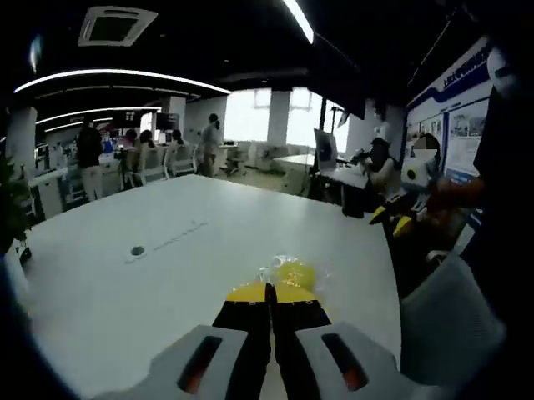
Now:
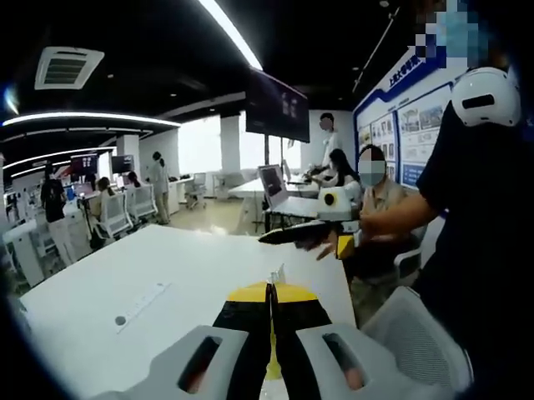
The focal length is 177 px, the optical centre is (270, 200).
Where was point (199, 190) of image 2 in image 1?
[242, 157]
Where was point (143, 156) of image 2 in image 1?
[188, 120]
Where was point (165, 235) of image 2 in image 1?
[205, 183]
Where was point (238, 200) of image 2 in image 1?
[279, 174]
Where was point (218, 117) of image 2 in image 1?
[269, 89]
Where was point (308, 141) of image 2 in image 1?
[363, 118]
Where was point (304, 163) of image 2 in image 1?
[350, 149]
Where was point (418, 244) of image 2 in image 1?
[451, 246]
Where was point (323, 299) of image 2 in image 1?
[367, 265]
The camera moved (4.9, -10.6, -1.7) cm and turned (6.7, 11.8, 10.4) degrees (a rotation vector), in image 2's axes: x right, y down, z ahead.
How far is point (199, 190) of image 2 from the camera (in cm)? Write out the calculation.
In image 1: (242, 157)
Lens distortion: small
With the camera's turn undone = (242, 157) rotated by (-6.7, -11.8, -10.4) degrees = (198, 186)
Parallax in y = 186 - 190 = -4 px, too small to triangulate
Depth by eye ≈ 447.3 cm
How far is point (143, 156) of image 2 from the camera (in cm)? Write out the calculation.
In image 1: (188, 120)
Lens distortion: too large to triangulate
Depth by eye ≈ 546.0 cm
